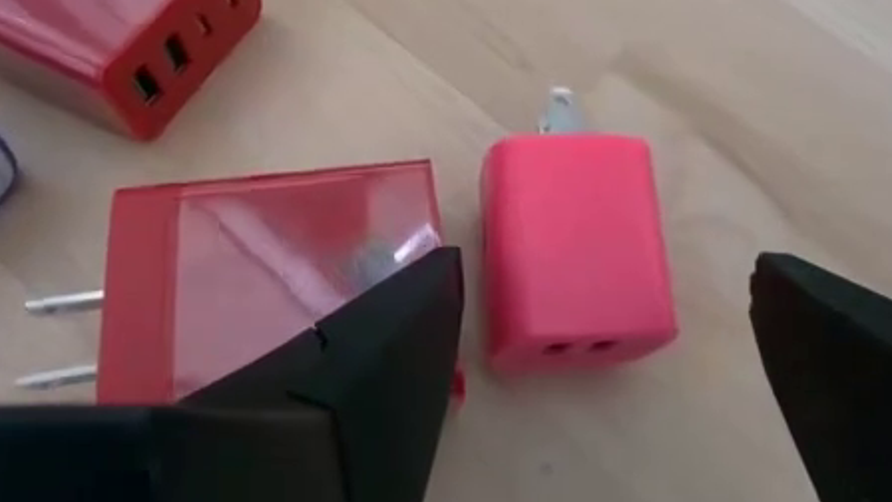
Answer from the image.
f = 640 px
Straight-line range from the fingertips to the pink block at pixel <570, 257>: 6 mm.
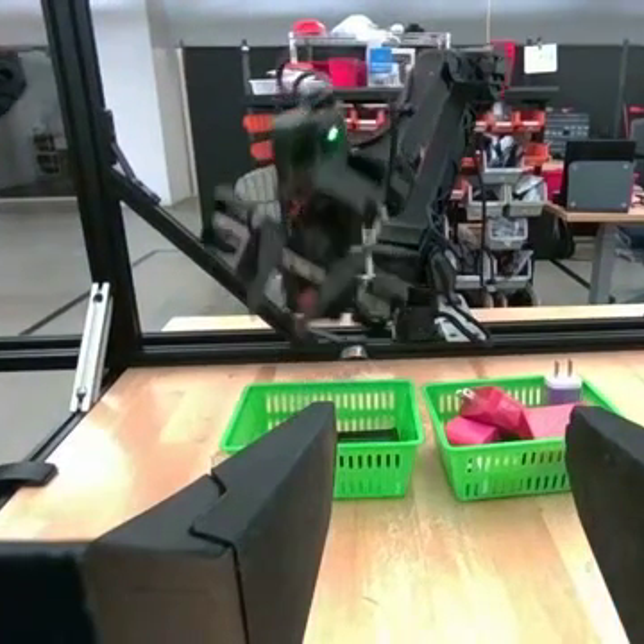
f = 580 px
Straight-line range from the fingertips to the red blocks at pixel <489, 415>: 384 mm.
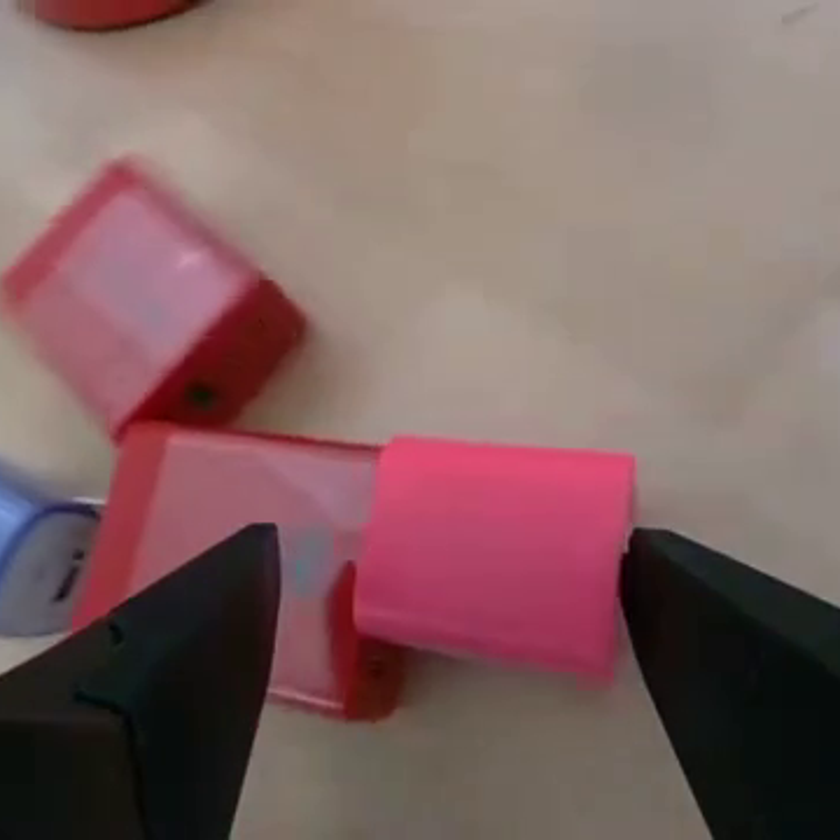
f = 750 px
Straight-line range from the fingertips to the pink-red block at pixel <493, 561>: 8 mm.
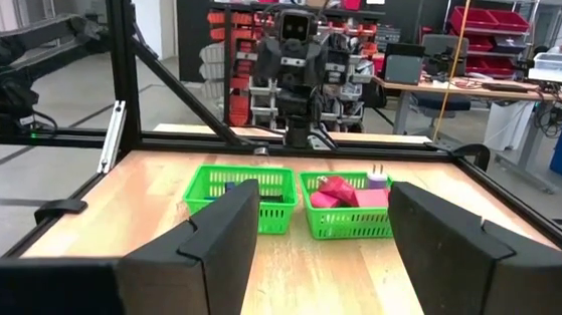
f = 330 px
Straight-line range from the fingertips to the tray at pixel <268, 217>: 345 mm.
